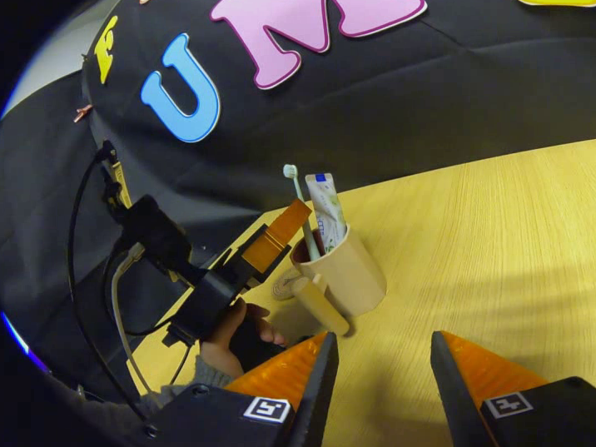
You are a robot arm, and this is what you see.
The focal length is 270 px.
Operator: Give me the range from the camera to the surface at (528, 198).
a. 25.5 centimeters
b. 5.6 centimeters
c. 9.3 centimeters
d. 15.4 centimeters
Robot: a. 25.5 centimeters
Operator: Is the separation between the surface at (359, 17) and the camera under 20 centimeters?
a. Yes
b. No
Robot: b. No
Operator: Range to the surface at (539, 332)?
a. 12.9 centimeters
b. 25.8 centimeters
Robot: a. 12.9 centimeters
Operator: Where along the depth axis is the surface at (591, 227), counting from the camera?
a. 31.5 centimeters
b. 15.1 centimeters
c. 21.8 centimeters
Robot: b. 15.1 centimeters
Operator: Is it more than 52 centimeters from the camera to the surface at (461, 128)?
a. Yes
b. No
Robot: b. No
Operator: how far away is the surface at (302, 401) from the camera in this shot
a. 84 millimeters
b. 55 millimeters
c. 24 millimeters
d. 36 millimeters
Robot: a. 84 millimeters
